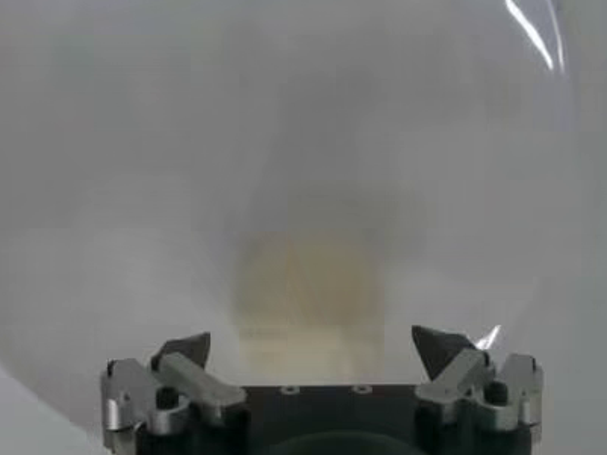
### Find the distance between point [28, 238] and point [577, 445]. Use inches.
14.7in

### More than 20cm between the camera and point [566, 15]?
Yes

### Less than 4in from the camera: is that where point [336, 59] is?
No

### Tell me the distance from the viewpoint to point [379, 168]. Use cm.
26.5cm

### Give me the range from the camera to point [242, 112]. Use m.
0.239m

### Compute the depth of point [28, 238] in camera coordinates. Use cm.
22.0cm

